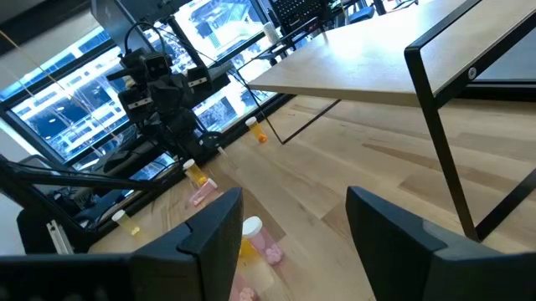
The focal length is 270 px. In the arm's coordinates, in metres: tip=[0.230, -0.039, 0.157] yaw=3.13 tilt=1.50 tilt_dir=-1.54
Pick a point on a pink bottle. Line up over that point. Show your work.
Pink bottle: at (255, 234)
Going straight down, the gripper lands: below the picture
Offset right in the picture ≈ -0.101 m
Offset up in the picture ≈ 0.141 m
Picture right, in the arm's axes = (cos(yaw), sin(yaw)) = (cos(3.13), sin(3.13)) = (-1.000, 0.012)
Picture up, in the arm's axes = (-sin(yaw), cos(yaw)) = (-0.012, -1.000)
Move = offset right * picture right + offset up * picture up = -0.101 * (-1.000, 0.012) + 0.141 * (-0.012, -1.000) = (0.099, -0.142) m
Target = tip + move = (0.230, -0.039) + (0.099, -0.142) = (0.329, -0.181) m
Distance to move = sqrt(0.099^2 + (-0.142)^2) = 0.173 m
Lined up before the move (within 0.02 m)? 0.173 >= 0.02, so no
